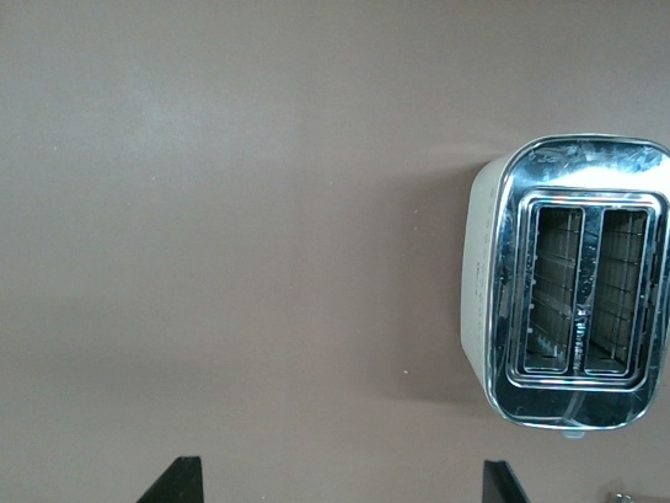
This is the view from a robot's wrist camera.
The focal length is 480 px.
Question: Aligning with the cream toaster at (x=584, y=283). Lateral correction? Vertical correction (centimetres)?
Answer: right 18.6 / up 4.4

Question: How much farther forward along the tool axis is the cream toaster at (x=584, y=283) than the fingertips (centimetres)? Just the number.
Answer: 23.9

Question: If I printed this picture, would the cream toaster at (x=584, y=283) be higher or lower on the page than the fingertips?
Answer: higher

